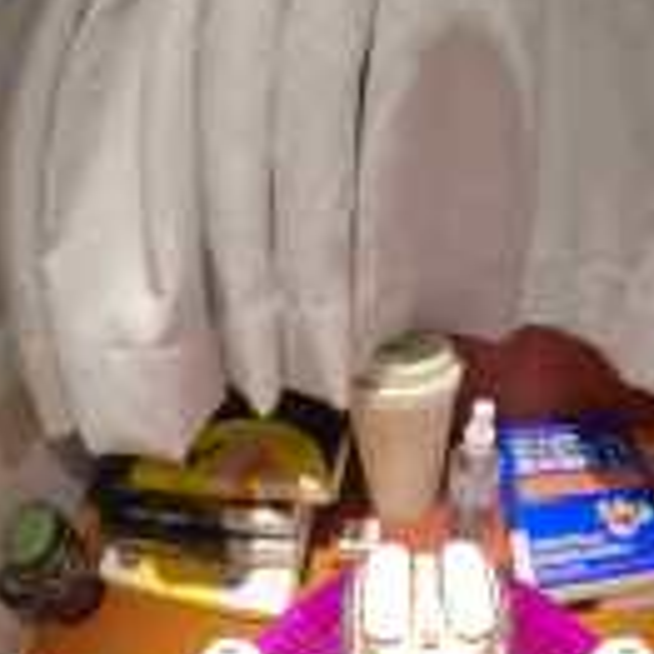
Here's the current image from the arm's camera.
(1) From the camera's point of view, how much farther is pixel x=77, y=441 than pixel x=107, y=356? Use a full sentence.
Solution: From the camera, pixel x=77, y=441 is more distant than pixel x=107, y=356 by 232mm.
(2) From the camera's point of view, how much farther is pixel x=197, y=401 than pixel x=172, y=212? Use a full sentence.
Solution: From the camera, pixel x=197, y=401 is more distant than pixel x=172, y=212 by 39mm.
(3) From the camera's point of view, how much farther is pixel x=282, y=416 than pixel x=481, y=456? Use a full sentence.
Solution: From the camera, pixel x=282, y=416 is more distant than pixel x=481, y=456 by 129mm.
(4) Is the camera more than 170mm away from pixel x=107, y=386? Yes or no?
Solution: yes
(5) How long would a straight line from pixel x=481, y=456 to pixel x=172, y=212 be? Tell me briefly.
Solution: Straight-line distance, pixel x=481, y=456 to pixel x=172, y=212: 260mm.
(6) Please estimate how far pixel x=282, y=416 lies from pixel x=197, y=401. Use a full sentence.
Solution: The distance from pixel x=282, y=416 to pixel x=197, y=401 is 194mm.
